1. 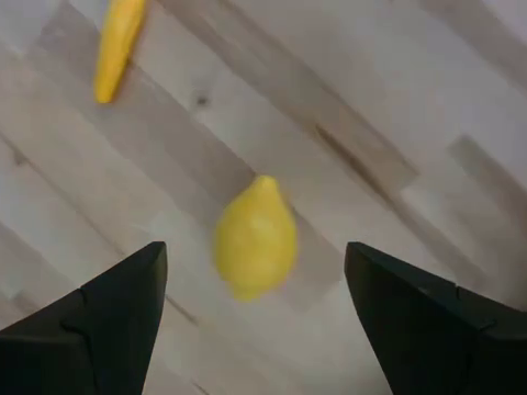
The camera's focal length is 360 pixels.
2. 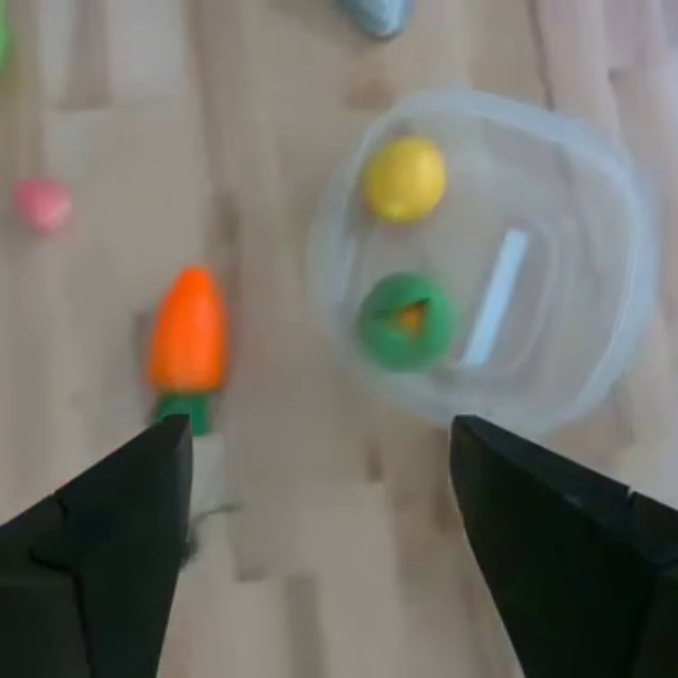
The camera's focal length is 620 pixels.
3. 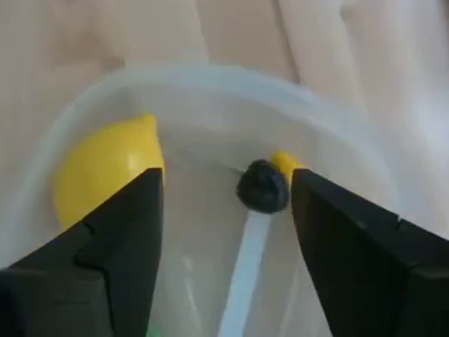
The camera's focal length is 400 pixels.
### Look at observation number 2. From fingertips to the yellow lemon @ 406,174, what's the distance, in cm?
The distance separating the yellow lemon @ 406,174 from the fingertips is 24.4 centimetres.

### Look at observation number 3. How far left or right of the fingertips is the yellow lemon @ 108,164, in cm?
The off-center distance of the yellow lemon @ 108,164 from the gripper centerline is 4.5 centimetres left.

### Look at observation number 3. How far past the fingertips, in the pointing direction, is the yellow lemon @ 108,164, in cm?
Only counting the approach direction, the yellow lemon @ 108,164 is forward of the fingertip plane by 4.2 centimetres.

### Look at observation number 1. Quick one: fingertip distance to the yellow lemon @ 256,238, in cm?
The gap from the gripper tips to the yellow lemon @ 256,238 is around 6.6 centimetres.

